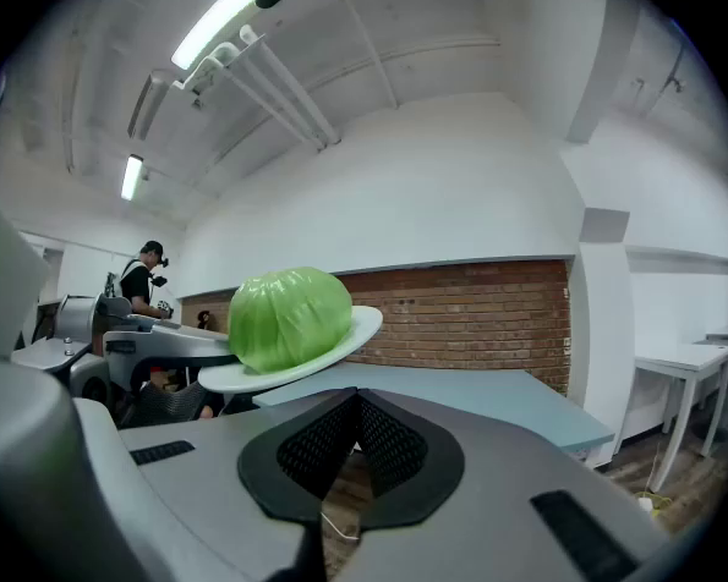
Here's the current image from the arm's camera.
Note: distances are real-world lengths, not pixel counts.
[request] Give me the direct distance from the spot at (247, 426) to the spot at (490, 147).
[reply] Looks like 165.5cm.
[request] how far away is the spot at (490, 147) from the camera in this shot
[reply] Around 94.9cm.
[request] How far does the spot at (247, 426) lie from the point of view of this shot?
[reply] Around 5.9cm.
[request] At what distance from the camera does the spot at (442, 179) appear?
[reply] Close to 106.6cm.
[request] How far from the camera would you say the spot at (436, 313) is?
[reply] The spot at (436, 313) sits about 111.3cm away.
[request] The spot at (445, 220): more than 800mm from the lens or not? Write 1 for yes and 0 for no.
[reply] 1
